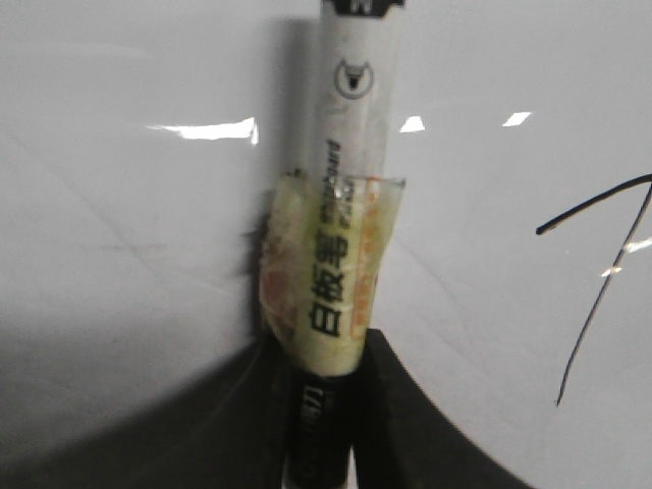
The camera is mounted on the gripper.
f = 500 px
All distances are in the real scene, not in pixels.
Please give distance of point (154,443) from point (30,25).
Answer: 8.8 cm.
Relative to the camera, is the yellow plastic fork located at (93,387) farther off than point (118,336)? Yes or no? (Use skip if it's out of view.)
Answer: skip
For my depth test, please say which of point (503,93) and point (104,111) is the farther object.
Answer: Point (503,93).
